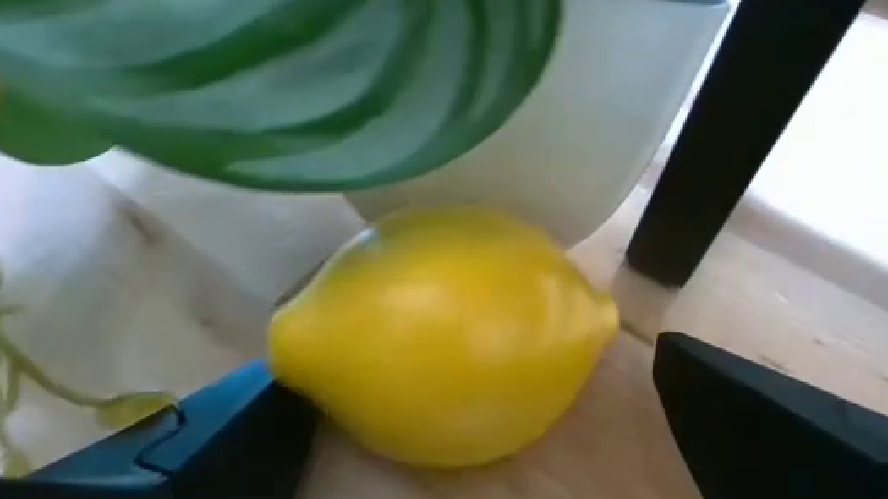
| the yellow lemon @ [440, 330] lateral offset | Left 11 millimeters. |
